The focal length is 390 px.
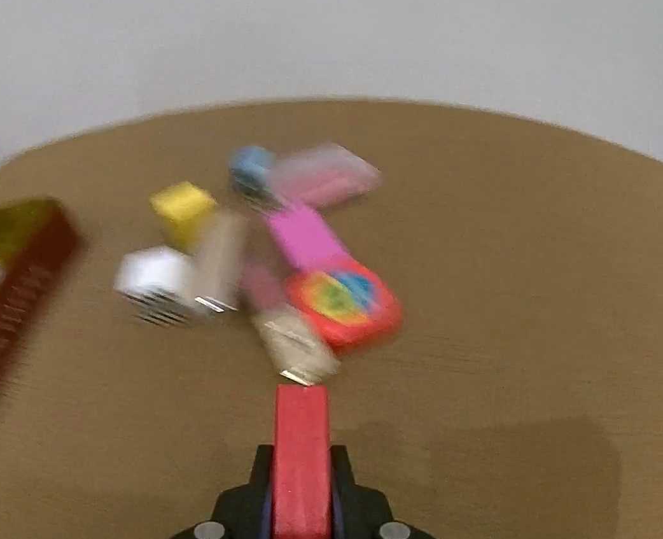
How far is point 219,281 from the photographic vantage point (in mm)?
196

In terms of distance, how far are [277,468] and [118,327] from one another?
0.173 metres

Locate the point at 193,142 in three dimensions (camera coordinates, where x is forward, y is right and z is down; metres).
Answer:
(0.399, -0.146, -0.146)

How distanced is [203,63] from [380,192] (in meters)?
0.311

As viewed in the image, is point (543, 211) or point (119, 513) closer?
point (119, 513)

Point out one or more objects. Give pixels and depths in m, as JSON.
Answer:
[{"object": "red tape measure", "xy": [344, 307], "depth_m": 0.181}, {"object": "pink box", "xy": [307, 236], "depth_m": 0.217}, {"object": "red block", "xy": [300, 484], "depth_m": 0.088}, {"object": "zigzag white cube", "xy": [154, 280], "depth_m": 0.192}, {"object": "yellow block", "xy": [182, 210], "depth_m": 0.236}]

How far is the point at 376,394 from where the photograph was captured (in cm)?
17.6

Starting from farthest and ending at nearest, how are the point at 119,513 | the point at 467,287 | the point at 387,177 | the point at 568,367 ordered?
1. the point at 387,177
2. the point at 467,287
3. the point at 568,367
4. the point at 119,513

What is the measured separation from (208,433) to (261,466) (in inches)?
3.17

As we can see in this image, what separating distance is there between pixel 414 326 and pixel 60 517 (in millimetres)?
211

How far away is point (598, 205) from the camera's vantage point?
0.923ft

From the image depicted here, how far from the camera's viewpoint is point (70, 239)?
10.39 inches

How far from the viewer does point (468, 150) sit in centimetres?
33.9

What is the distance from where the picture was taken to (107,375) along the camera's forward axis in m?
0.189

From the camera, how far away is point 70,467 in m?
0.148

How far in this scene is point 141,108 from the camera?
484 mm

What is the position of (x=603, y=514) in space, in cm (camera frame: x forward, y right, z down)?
(11.8, 12.7, 9.9)

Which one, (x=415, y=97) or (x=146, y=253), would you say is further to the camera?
(x=415, y=97)
